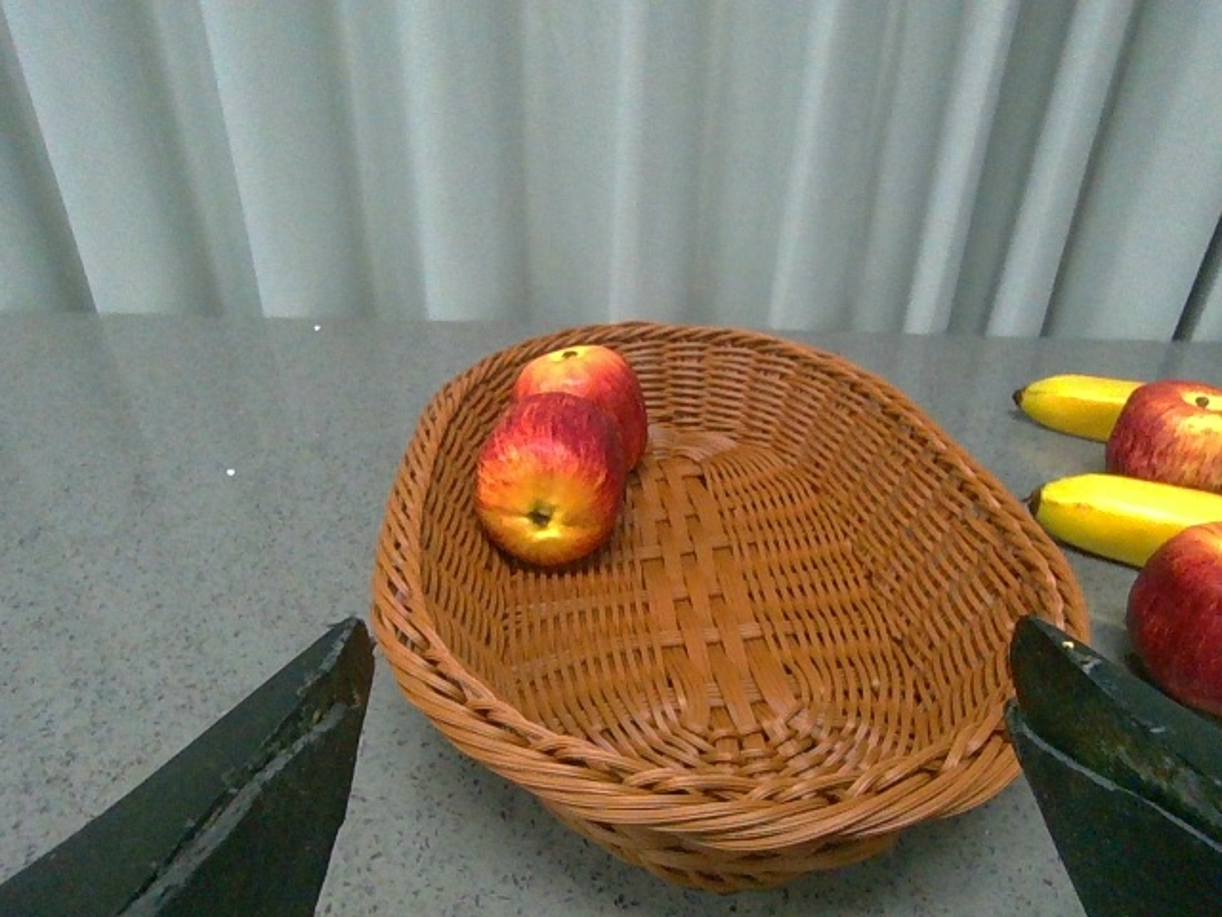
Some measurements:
Q1. 9 centimetres: is the apple @ 548,467 wider than that?
A1. No.

